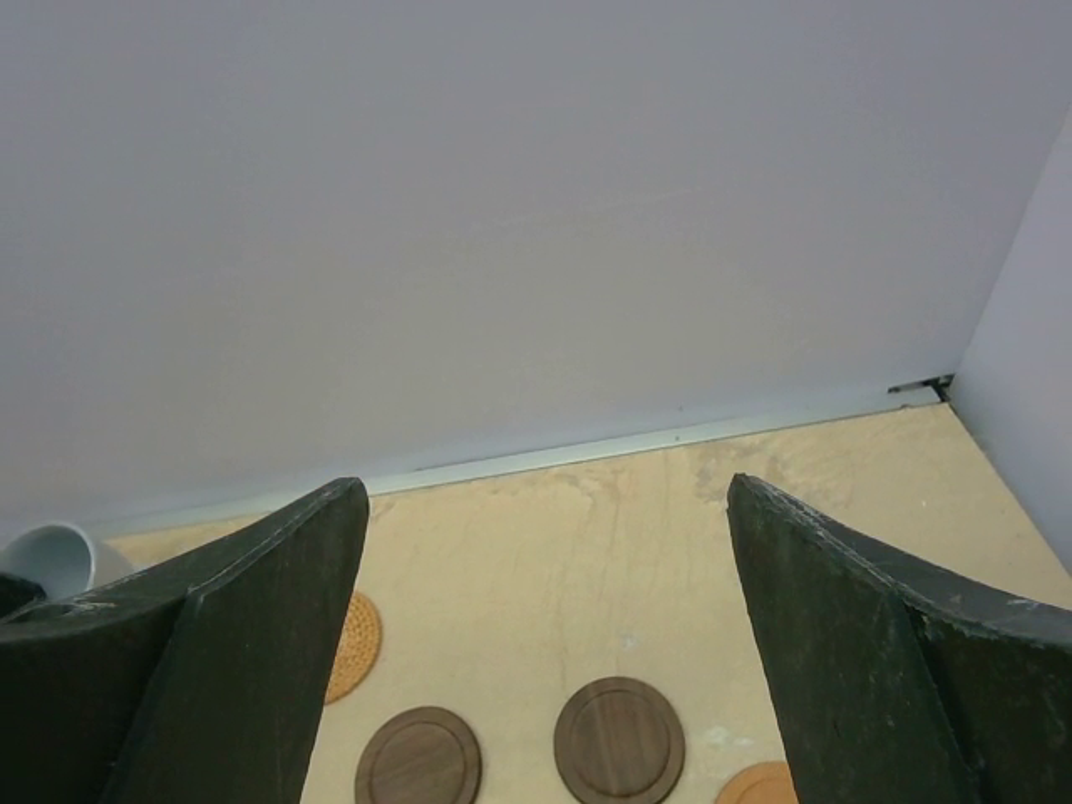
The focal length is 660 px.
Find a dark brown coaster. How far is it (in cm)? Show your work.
Pixel: (620, 737)
Edges: (555, 740), (684, 740)
Size in pixels = 684 - 555 = 129 px
Actual size ≈ 8.9 cm
Distance = focal length · actual size / size in pixels = 660 · 8.9 / 129 = 45.5 cm
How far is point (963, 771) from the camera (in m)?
0.068
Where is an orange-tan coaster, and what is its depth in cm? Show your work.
Pixel: (362, 632)
Edges: (346, 694), (370, 601)
Size in pixels = √((370 - 346)² + (694 - 601)²) = 96 px
Actual size ≈ 7.4 cm
Distance = focal length · actual size / size in pixels = 660 · 7.4 / 96 = 50.9 cm
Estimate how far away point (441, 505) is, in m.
0.620
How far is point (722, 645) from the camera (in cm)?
49.1
